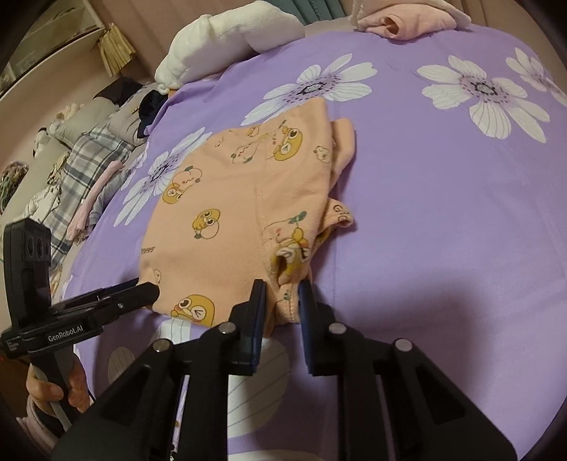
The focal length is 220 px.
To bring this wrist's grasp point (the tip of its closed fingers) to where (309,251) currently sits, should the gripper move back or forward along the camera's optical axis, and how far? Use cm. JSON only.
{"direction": "back", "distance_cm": 1.9}

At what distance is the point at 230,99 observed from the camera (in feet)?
1.460

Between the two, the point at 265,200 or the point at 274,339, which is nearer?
the point at 274,339

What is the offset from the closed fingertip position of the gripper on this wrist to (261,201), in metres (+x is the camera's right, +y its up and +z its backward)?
(-0.016, 0.056, -0.010)

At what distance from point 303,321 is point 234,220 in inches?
3.10

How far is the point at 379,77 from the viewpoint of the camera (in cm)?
25.0

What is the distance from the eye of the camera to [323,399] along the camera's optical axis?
80mm

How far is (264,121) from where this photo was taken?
0.979 feet

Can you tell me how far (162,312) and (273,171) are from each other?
0.137 m

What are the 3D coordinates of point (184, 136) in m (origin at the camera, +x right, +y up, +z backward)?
(-0.241, 0.231, -0.449)

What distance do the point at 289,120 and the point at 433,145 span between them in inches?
5.05

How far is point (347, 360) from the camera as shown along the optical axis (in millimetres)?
60

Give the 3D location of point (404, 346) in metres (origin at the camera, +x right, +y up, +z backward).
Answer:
(0.045, -0.042, -0.064)

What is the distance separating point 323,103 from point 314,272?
0.133 metres

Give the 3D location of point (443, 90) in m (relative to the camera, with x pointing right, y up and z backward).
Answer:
(0.203, 0.180, -0.176)

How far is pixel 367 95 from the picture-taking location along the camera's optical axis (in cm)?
23.0

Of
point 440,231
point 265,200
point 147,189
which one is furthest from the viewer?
point 147,189

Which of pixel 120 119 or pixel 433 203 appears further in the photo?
pixel 120 119

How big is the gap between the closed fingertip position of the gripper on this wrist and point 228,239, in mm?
48

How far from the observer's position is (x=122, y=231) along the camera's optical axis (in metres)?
0.301

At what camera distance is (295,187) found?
5.08 inches

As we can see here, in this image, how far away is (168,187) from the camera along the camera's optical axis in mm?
210

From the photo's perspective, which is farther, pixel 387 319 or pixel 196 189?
pixel 196 189

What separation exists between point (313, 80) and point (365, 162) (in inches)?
11.07

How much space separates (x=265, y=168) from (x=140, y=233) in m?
0.211

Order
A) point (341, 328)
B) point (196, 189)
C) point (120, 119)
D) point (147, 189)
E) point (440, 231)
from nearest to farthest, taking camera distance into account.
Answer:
point (341, 328) → point (440, 231) → point (196, 189) → point (147, 189) → point (120, 119)

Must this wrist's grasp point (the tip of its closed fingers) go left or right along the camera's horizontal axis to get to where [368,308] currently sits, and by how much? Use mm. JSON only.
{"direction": "right", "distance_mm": 41}
